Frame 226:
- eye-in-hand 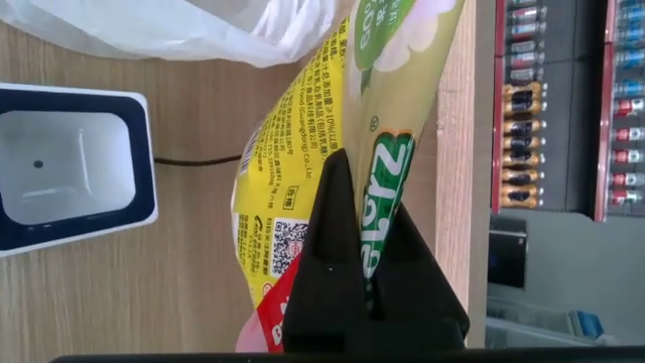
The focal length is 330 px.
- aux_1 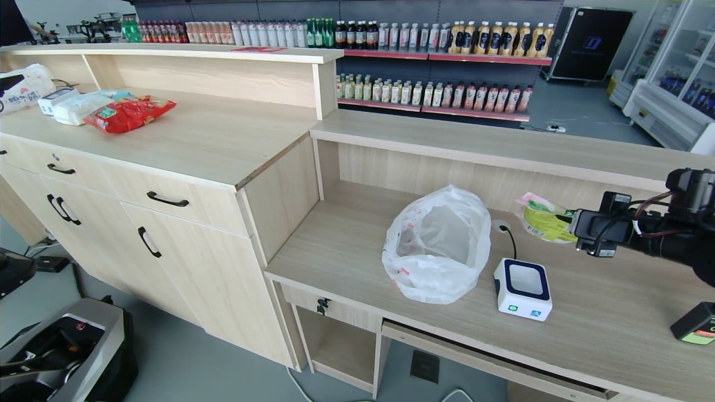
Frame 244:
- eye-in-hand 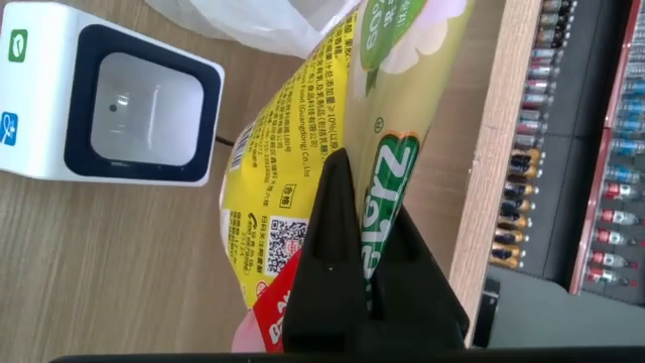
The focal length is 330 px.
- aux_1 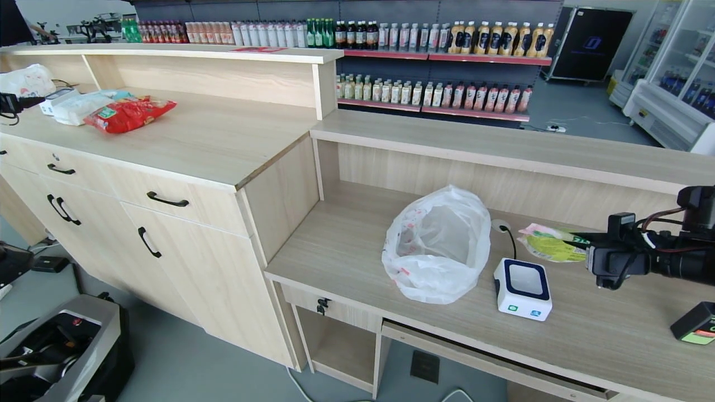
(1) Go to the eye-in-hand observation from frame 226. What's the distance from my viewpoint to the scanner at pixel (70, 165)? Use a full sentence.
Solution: The depth at the scanner at pixel (70, 165) is 19.5 cm.
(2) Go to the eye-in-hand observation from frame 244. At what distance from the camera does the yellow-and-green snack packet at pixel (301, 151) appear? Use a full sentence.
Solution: The distance from the camera to the yellow-and-green snack packet at pixel (301, 151) is 11.9 cm.
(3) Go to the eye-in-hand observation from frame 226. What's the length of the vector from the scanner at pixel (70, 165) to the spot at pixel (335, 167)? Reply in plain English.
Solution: Straight-line distance, the scanner at pixel (70, 165) to the spot at pixel (335, 167): 18.0 cm.
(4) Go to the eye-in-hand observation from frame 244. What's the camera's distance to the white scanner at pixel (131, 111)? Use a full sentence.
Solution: The camera's distance to the white scanner at pixel (131, 111) comes out to 20.1 cm.
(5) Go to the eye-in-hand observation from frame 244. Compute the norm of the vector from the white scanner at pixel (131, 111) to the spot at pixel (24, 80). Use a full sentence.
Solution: From the white scanner at pixel (131, 111) to the spot at pixel (24, 80) it is 5.2 cm.
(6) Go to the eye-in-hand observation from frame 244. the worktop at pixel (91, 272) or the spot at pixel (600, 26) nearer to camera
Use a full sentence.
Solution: Comparing how far the worktop at pixel (91, 272) and the spot at pixel (600, 26) are from the camera, the nearer is the worktop at pixel (91, 272).
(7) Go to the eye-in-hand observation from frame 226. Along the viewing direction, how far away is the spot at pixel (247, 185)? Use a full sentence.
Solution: The spot at pixel (247, 185) has a depth from the camera of 13.0 cm.
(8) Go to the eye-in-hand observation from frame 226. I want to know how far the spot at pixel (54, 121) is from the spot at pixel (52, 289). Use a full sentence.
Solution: Taking depth into account, the spot at pixel (54, 121) and the spot at pixel (52, 289) are 13.4 cm apart.
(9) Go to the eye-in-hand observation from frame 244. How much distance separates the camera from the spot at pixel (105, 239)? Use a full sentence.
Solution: The spot at pixel (105, 239) has a depth from the camera of 25.9 cm.
